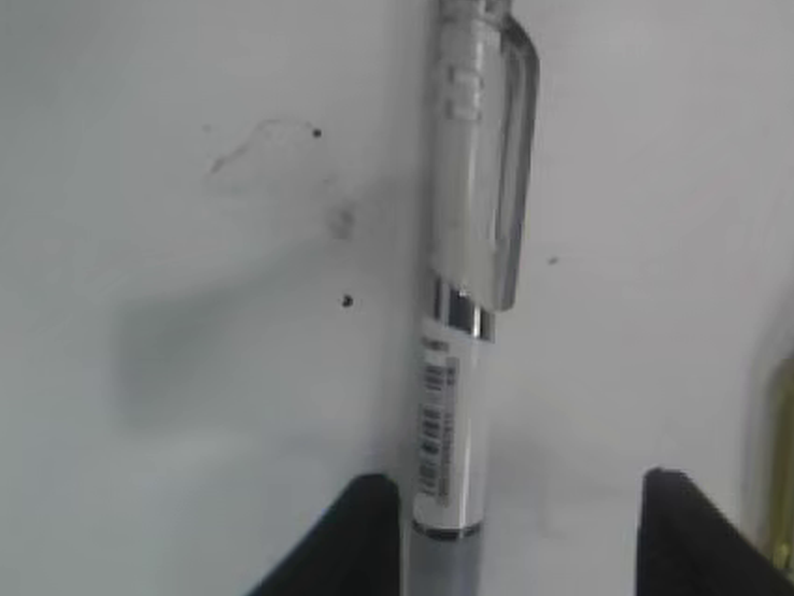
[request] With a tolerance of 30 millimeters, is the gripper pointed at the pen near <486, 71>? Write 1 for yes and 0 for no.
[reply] 0
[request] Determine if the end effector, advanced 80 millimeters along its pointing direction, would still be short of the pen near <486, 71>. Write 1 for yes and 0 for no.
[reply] 0
